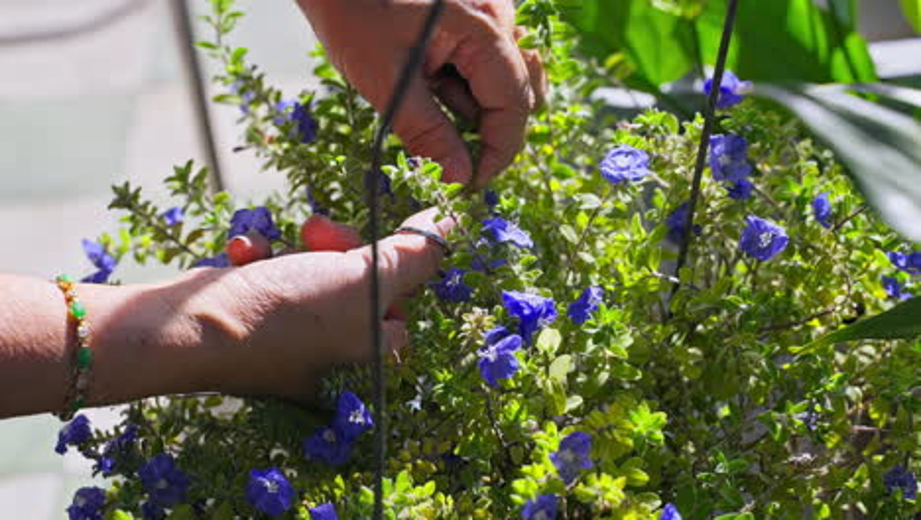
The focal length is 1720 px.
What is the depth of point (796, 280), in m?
0.814
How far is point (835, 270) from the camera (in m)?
0.817
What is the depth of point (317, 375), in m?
0.792
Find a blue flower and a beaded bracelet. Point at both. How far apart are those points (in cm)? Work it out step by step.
Blue flower: at (530, 312), depth: about 72.8 cm
Beaded bracelet: at (81, 349), depth: about 73.8 cm
Offset in the image plane: about 19.3 cm
Depth offset = 73.8 - 72.8 = 1.0 cm
Distance = sqrt(offset in the image plane^2 + depth offset^2) = sqrt(19.3^2 + 1.0^2) = 19.3 cm
